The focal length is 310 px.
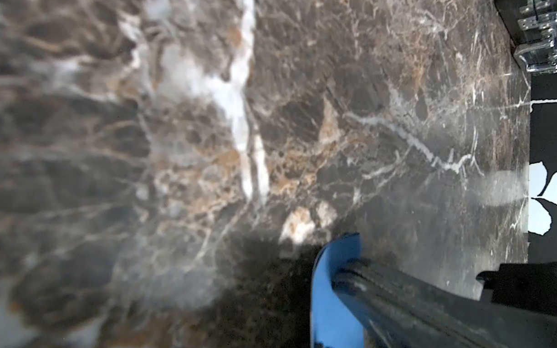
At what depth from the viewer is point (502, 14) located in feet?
0.955

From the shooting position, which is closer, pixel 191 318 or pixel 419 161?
pixel 191 318

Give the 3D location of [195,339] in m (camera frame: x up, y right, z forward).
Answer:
(-0.036, -0.019, 0.072)

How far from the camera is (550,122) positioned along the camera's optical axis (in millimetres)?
539

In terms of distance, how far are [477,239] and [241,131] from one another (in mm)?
263

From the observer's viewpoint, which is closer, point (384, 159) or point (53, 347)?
point (53, 347)

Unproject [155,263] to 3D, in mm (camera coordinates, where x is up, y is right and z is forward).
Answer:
(-17, -25, 66)

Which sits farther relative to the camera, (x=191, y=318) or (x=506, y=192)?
(x=506, y=192)

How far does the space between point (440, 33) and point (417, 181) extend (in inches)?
3.50

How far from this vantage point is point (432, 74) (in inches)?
6.72

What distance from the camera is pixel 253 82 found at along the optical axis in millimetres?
83

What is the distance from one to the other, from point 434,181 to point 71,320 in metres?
0.177

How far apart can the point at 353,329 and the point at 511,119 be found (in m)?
0.398

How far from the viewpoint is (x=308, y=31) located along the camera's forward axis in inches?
3.84

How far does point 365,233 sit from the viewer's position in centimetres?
12.2

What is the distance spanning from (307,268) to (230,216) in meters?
0.034

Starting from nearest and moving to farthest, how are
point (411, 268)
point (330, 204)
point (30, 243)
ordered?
point (30, 243)
point (330, 204)
point (411, 268)

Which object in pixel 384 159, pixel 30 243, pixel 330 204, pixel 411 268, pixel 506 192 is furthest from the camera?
pixel 506 192

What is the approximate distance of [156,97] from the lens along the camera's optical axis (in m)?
0.067

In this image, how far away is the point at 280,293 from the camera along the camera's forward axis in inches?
3.53

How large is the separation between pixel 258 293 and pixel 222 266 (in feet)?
0.047

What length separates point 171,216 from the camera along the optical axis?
68 mm

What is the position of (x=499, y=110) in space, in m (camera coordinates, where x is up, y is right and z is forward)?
(0.065, 0.244, 0.312)
